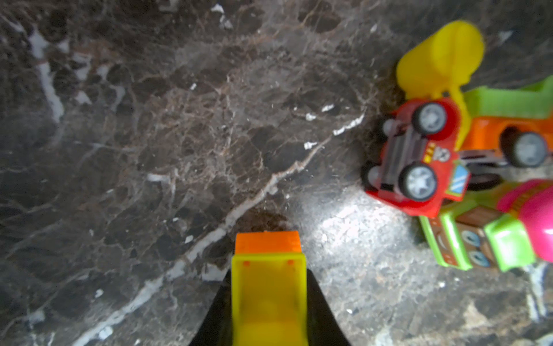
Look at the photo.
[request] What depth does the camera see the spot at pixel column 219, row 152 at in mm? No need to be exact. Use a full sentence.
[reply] The camera depth at the spot at pixel column 219, row 152 is 97 mm.
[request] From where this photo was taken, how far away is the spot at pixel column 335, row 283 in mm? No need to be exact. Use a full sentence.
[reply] The camera is separated from the spot at pixel column 335, row 283 by 105 mm.
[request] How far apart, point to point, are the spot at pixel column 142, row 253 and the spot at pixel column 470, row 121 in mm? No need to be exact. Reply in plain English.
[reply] Straight-line distance, the spot at pixel column 142, row 253 to the spot at pixel column 470, row 121: 158 mm.
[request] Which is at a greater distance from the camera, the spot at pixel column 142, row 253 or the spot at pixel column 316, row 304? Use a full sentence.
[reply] Ranking the spot at pixel column 142, row 253 and the spot at pixel column 316, row 304 by depth, the farther comes out as the spot at pixel column 142, row 253.
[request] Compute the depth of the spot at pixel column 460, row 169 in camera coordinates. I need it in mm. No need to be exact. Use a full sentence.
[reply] The camera sees the spot at pixel column 460, row 169 at a depth of 80 mm.
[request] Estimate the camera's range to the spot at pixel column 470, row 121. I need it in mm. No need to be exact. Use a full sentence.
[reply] Looking through the camera, the spot at pixel column 470, row 121 is about 76 mm away.
